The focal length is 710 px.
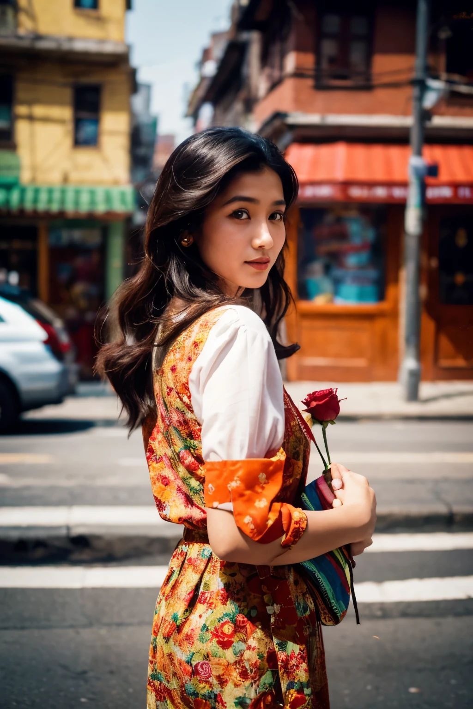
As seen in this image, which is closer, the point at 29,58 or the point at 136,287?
the point at 136,287

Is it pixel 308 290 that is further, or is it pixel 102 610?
pixel 308 290

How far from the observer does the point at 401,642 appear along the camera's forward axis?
342 cm

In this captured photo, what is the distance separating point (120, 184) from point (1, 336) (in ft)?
25.1

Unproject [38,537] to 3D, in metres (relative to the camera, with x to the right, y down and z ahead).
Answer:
(-1.25, 1.16, 4.48)

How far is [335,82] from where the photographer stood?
13.5 meters

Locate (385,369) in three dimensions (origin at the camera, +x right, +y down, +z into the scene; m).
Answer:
(2.85, 0.30, 13.52)

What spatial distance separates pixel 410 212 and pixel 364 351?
3162mm

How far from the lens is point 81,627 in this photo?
3551 mm

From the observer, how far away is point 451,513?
5.07m

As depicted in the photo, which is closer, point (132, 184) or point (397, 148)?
point (397, 148)

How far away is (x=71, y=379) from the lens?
9.45 meters

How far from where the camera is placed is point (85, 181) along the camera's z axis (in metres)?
15.6

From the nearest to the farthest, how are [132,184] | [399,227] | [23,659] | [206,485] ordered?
[206,485]
[23,659]
[399,227]
[132,184]

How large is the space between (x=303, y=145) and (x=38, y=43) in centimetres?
642

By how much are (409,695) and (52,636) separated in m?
1.69

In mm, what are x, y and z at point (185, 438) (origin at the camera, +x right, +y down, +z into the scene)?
(-96, 157, 1328)

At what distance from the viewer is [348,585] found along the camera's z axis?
1.42 meters

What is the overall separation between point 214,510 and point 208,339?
11.7 inches

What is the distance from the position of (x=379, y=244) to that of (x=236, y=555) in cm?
1283

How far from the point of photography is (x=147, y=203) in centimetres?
173

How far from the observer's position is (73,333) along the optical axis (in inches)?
589

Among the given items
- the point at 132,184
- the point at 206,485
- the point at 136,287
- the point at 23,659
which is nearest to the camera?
the point at 206,485
